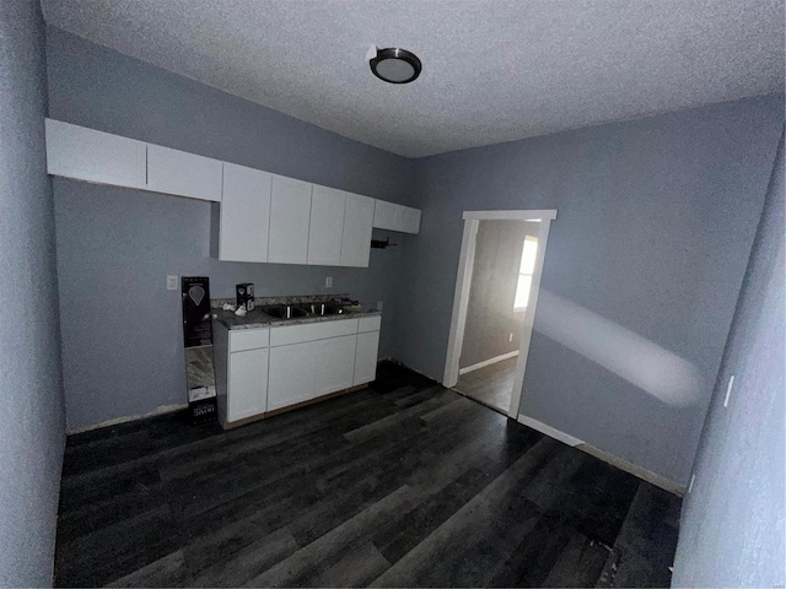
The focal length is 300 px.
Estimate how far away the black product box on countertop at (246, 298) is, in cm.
287.1
